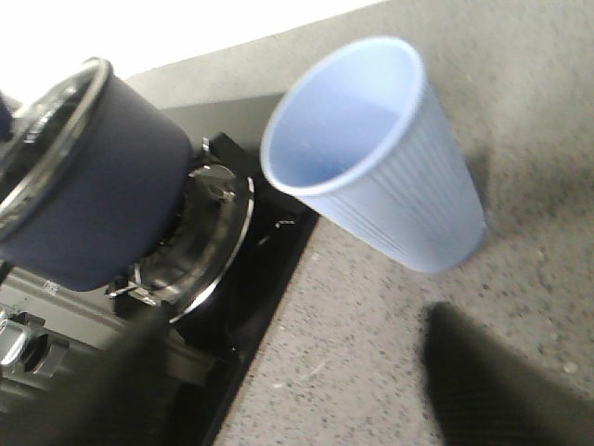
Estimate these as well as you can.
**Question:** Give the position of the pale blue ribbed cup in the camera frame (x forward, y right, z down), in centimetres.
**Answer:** (23.5, 3.1, -3.6)

